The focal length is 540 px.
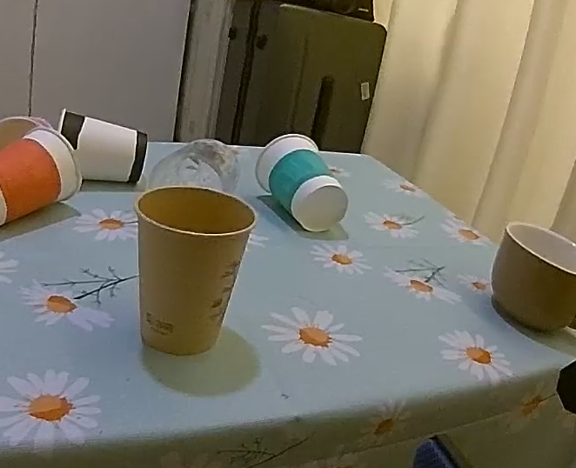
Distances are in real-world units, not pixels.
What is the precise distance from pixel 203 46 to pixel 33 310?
1.54 metres

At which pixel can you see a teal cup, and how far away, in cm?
(301, 180), 52.5 cm

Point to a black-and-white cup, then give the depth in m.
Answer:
(105, 143), 0.517 m

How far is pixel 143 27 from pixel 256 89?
53.0cm

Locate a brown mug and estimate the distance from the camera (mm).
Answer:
(543, 276), 426 mm

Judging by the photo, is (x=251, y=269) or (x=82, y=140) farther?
(x=82, y=140)

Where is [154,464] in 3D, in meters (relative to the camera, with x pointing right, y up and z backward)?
(-0.069, -0.123, -0.261)

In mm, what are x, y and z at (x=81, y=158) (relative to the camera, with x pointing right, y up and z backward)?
(-204, 79, -507)

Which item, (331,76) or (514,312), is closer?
(514,312)

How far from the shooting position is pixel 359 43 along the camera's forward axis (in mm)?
1444

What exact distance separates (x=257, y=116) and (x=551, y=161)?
78.2 centimetres

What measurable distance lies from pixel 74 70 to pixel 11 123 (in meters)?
1.32

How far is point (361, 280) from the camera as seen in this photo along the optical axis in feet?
1.54

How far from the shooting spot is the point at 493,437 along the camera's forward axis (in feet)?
1.30

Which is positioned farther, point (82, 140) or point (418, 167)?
point (418, 167)

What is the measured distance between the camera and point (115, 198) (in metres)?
0.52

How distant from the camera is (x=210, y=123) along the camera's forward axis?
1.71 m

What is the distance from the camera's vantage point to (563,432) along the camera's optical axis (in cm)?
46.3

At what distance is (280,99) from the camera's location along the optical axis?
1443 mm

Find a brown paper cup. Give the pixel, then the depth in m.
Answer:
(192, 281), 0.296 m

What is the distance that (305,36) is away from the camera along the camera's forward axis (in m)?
1.37

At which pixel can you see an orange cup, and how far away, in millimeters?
(17, 177), 404 millimeters

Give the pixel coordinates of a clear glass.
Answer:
[195, 162]
